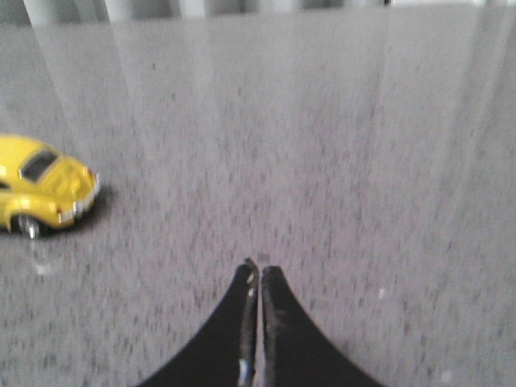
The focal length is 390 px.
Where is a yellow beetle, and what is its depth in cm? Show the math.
Position in the image: (49, 189)
Endpoints: (49, 146), (49, 230)
Size in the image = 230 − 146 = 84 px
Real size ≈ 4.6 cm
Depth = focal length × real size / size in the image = 390 × 4.6 / 84 = 21.4 cm
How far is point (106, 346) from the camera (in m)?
0.157
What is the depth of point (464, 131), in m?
0.280
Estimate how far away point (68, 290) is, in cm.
18.2
